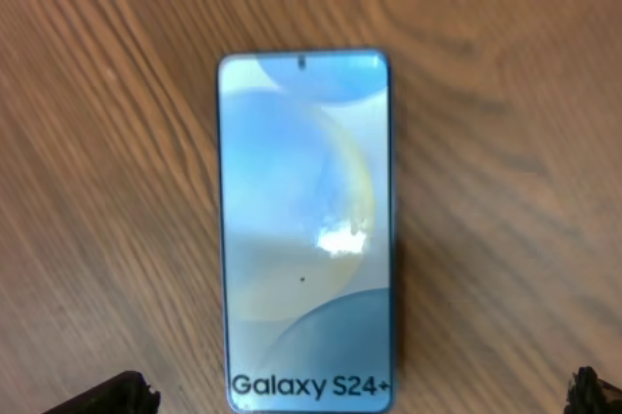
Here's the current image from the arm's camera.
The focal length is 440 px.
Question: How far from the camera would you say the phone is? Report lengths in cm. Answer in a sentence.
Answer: That's 18.4 cm.

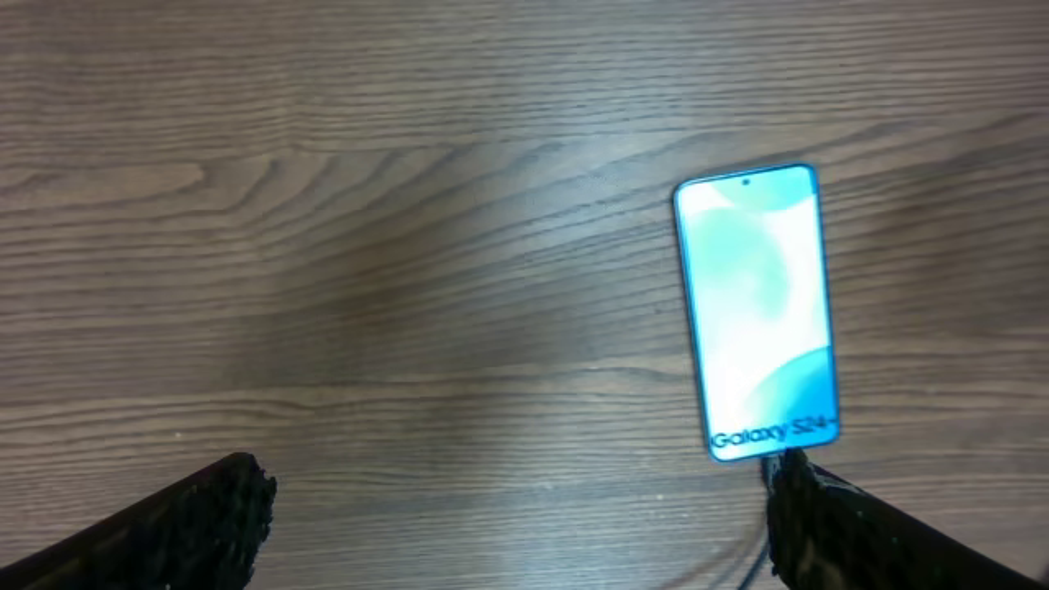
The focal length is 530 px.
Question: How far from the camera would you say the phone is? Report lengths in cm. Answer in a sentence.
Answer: That's 28.1 cm.

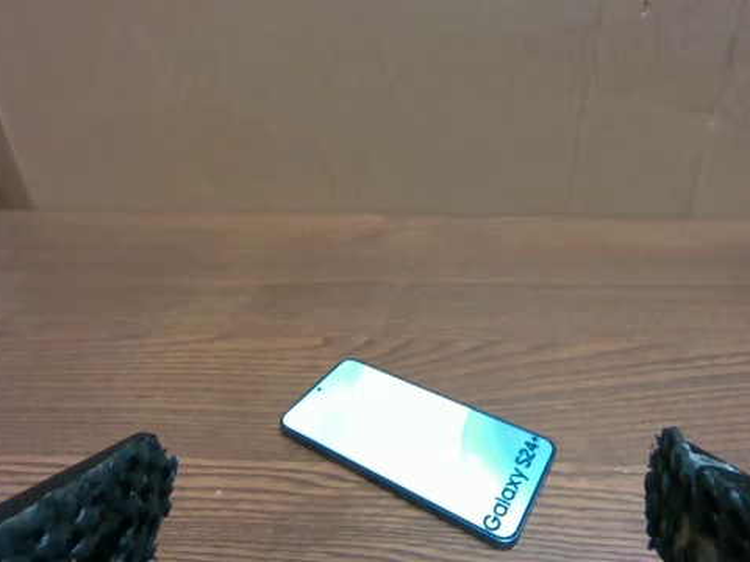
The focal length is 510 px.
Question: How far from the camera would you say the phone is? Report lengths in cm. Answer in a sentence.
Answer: That's 29.6 cm.

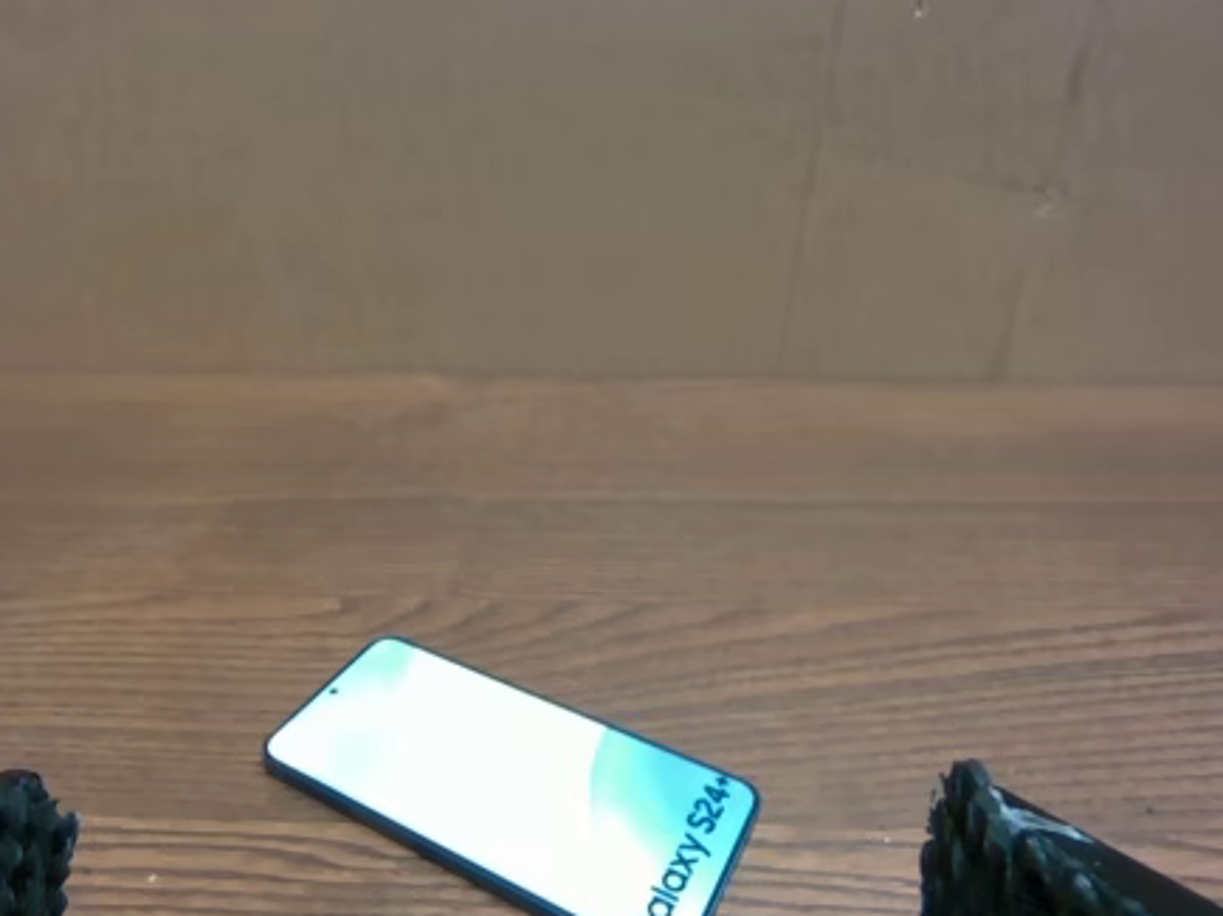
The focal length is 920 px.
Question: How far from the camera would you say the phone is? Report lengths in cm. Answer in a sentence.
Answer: That's 29.6 cm.

